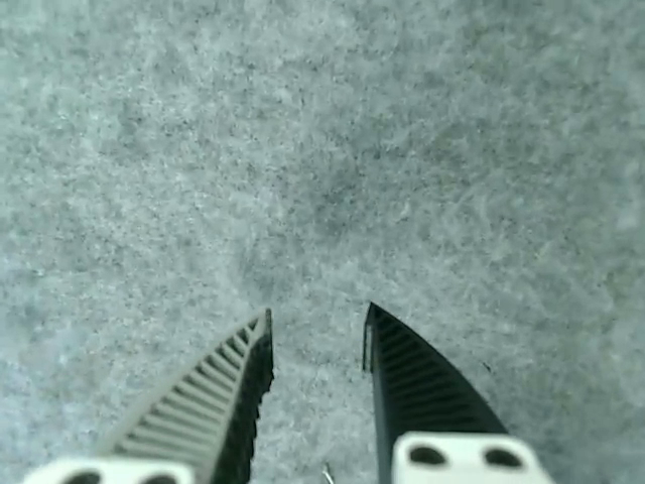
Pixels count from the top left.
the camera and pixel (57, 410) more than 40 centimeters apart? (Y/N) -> N.
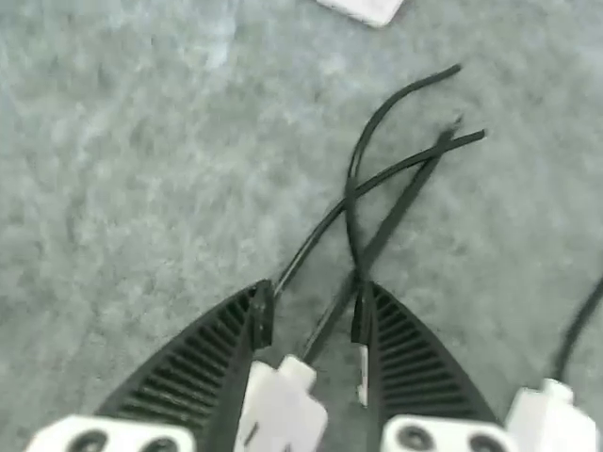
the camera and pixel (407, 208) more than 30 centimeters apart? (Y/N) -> N.
